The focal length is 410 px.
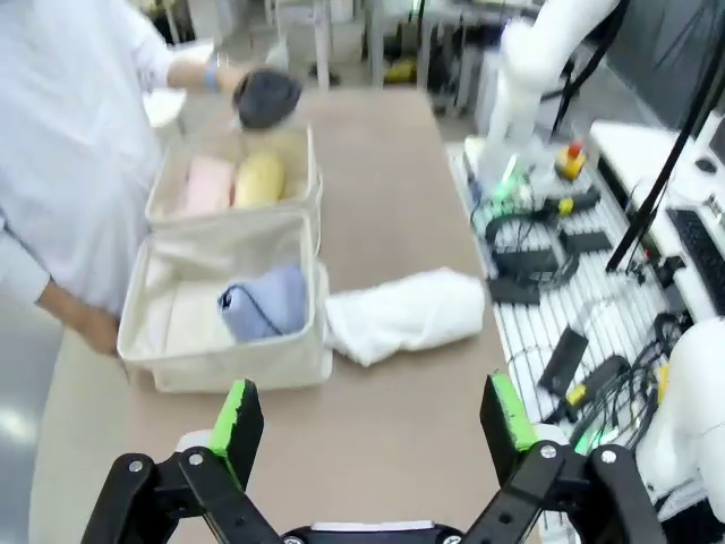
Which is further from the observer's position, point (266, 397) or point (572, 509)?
point (266, 397)

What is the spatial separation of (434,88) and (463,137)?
486 millimetres

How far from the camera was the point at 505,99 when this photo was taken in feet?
2.81

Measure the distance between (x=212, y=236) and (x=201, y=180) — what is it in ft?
0.60

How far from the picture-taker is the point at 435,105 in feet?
8.19

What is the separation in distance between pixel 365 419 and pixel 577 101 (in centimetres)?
304.6

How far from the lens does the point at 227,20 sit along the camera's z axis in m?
3.10

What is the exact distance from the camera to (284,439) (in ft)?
1.75

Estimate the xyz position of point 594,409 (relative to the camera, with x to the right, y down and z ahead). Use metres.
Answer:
(0.429, 0.245, 0.645)

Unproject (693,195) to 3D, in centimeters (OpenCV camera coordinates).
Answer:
(99.0, -24.1, 91.6)

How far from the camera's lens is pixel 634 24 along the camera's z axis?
7.706 feet

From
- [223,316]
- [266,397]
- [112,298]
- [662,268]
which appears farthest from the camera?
[662,268]

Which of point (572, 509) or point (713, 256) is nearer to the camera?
point (572, 509)

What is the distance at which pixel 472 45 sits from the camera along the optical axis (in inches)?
84.89

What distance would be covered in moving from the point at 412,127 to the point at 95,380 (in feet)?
5.27

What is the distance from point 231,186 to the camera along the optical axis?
76.9 centimetres

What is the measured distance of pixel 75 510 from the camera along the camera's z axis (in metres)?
1.14

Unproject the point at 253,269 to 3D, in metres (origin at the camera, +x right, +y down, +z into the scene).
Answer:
(-0.180, -0.013, 0.675)

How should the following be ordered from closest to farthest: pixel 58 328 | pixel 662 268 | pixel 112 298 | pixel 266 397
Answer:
pixel 266 397
pixel 112 298
pixel 662 268
pixel 58 328

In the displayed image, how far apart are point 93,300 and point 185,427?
1.161ft

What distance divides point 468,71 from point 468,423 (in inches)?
91.82

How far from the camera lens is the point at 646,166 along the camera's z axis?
982 millimetres

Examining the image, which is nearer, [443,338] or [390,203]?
[443,338]
